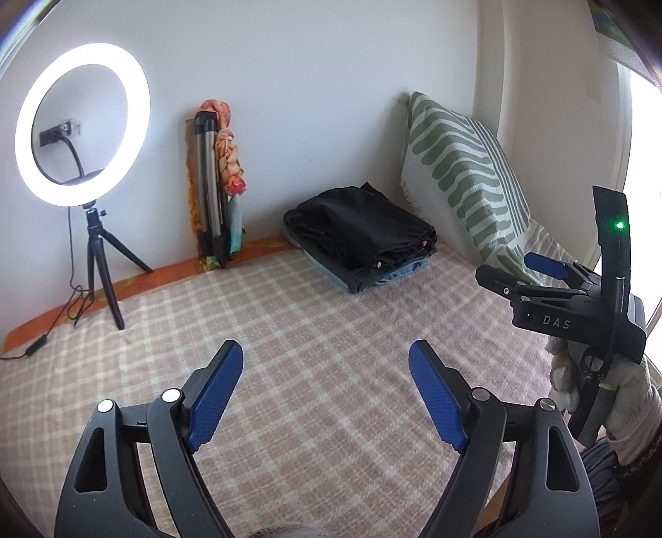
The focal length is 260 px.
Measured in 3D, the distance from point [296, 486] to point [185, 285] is 35.9 cm.
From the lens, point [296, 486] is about 18.0 cm away.
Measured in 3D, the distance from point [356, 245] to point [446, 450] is 30.4 cm.
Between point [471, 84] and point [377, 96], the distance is 57.6 cm.
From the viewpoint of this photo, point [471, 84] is 65.7 cm away.
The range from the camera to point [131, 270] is 38.3 cm.
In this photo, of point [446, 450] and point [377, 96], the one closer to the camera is point [446, 450].
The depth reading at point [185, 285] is 39.8 cm.
